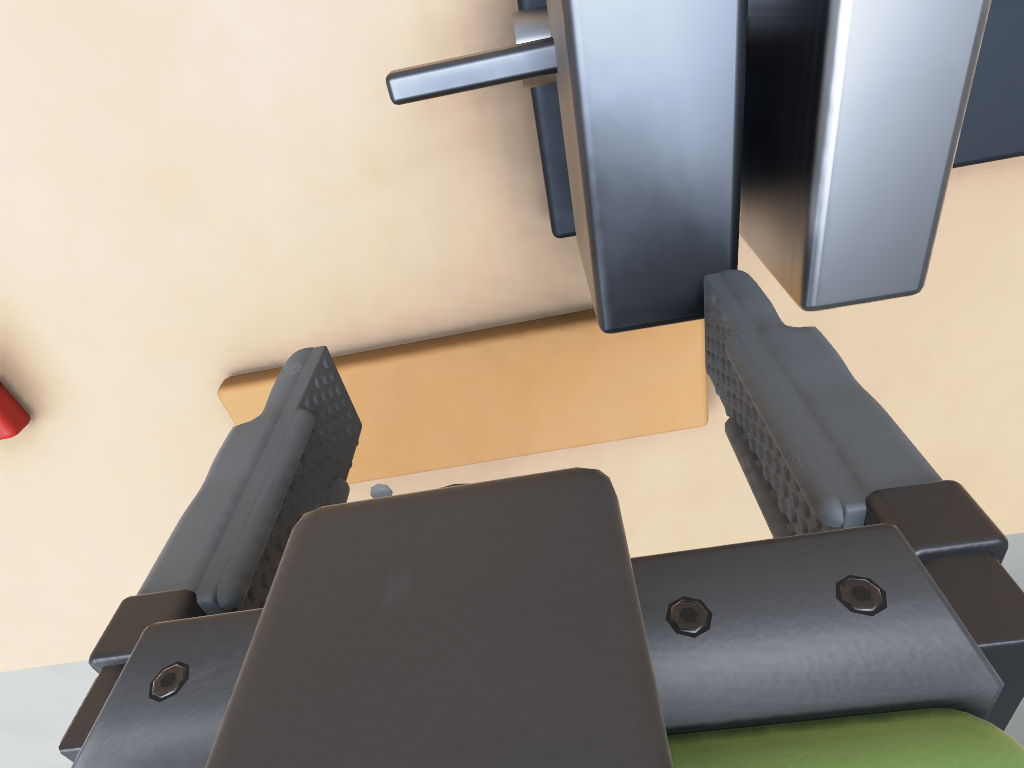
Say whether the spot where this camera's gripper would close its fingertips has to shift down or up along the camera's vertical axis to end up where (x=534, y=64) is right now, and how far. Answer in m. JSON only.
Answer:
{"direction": "up", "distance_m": 0.076}

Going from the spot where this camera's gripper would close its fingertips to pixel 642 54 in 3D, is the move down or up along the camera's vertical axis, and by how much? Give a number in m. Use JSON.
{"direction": "up", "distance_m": 0.057}

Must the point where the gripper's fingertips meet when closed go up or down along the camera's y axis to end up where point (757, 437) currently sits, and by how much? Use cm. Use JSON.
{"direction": "down", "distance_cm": 1.8}

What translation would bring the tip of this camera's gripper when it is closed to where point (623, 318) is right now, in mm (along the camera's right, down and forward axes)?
(26, -9, -6)

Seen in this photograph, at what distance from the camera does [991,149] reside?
0.21m

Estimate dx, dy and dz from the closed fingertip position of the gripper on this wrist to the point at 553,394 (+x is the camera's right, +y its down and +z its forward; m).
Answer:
(0.017, 0.012, 0.116)

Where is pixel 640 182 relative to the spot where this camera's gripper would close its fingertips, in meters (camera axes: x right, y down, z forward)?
(0.026, -0.037, -0.026)

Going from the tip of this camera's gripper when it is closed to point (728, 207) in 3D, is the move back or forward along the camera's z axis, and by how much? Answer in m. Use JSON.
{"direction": "back", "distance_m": 0.022}

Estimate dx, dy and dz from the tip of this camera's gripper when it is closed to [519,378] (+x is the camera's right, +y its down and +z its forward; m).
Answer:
(0.002, 0.005, 0.111)

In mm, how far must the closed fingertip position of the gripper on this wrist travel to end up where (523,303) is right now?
108

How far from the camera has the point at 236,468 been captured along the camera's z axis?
0.12 meters

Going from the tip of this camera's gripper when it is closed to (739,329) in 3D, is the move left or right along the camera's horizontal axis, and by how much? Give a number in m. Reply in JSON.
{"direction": "right", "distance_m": 0.045}

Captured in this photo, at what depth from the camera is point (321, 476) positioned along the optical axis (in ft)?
0.46

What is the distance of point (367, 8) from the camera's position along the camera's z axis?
198mm

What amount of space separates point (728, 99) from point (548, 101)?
8.6cm

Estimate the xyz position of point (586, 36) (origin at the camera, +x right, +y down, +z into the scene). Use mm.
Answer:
(14, -67, 116)

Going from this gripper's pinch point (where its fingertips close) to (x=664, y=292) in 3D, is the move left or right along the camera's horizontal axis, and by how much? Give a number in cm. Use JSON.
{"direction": "right", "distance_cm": 3.5}

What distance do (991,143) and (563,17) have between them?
177 mm

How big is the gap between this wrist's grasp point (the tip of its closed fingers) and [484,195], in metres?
0.10
